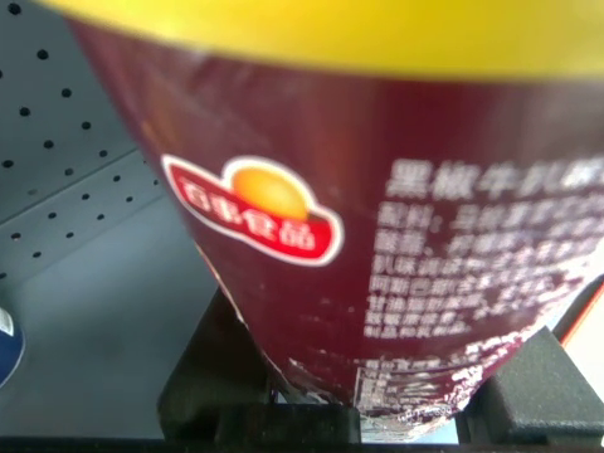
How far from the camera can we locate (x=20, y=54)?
0.220 meters

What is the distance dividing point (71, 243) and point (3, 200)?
0.060 meters

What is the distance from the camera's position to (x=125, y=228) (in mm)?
330

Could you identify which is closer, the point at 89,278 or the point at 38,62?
the point at 38,62

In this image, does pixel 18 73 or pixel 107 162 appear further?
pixel 107 162

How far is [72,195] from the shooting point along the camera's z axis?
0.953 ft

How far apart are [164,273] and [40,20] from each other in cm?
17.0

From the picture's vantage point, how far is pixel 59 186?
0.921ft

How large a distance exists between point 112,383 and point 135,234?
0.114 m

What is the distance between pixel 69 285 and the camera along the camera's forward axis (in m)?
0.301

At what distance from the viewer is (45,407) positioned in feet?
0.827

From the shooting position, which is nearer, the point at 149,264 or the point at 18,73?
the point at 18,73

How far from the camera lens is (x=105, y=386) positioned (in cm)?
25.9

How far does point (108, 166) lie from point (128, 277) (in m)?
0.081

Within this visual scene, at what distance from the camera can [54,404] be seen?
0.253 m

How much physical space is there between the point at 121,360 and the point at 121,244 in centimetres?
9.2

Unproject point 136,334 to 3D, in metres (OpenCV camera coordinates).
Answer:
(-0.111, 0.072, 0.281)

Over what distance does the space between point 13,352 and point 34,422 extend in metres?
0.045

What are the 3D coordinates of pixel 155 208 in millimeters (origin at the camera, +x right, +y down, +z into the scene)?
(-120, -15, 343)

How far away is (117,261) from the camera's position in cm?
31.4

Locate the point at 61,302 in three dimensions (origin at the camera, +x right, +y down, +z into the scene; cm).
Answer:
(-16.8, 5.3, 29.3)
